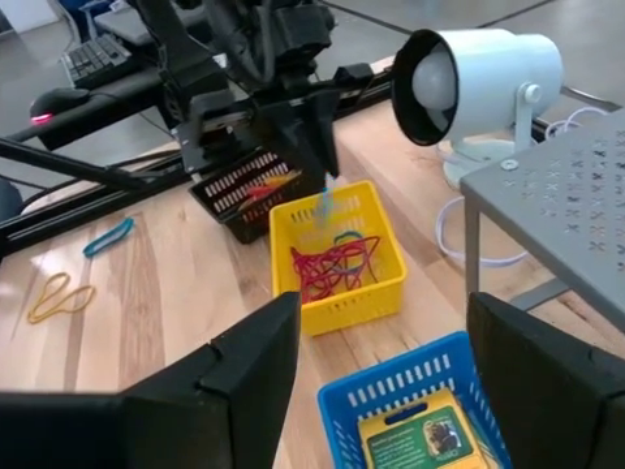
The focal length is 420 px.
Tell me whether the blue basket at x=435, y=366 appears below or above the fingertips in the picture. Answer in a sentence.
In the picture, the blue basket at x=435, y=366 is below the fingertips.
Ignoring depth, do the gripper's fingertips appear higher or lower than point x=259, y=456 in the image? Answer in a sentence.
In the image, the gripper's fingertips appear higher than point x=259, y=456.
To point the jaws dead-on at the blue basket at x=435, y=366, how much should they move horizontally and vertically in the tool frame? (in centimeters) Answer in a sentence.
You'd move 5.4 cm right and 13.5 cm down.
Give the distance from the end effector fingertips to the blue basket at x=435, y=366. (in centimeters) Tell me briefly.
21.0 cm away.
